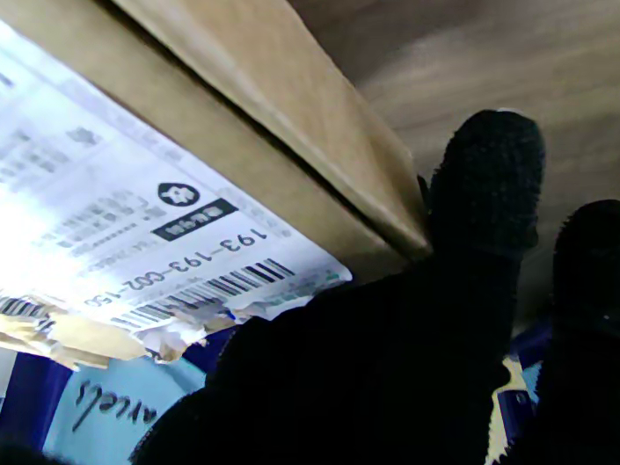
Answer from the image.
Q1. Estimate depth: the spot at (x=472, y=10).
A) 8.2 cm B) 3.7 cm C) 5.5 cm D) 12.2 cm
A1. D

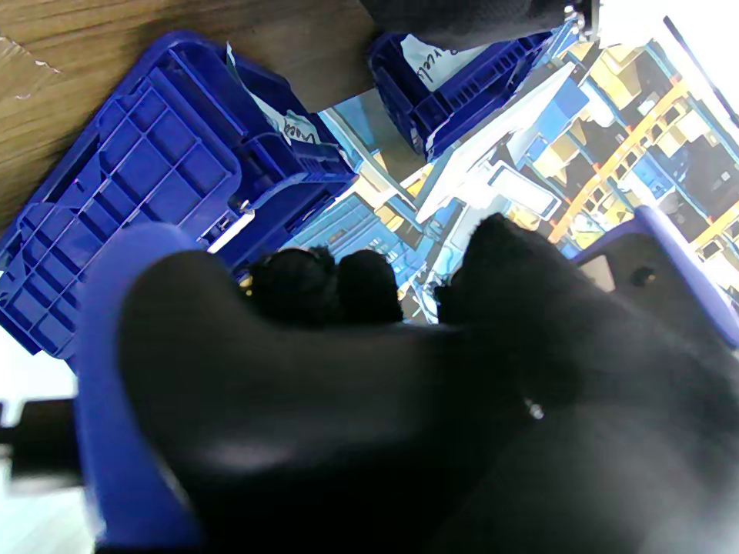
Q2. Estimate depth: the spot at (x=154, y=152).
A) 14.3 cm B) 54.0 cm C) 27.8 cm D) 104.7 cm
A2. C

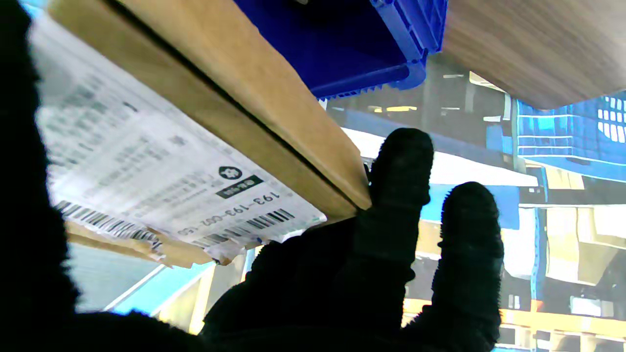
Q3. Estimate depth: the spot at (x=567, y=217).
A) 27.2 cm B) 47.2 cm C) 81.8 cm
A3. B

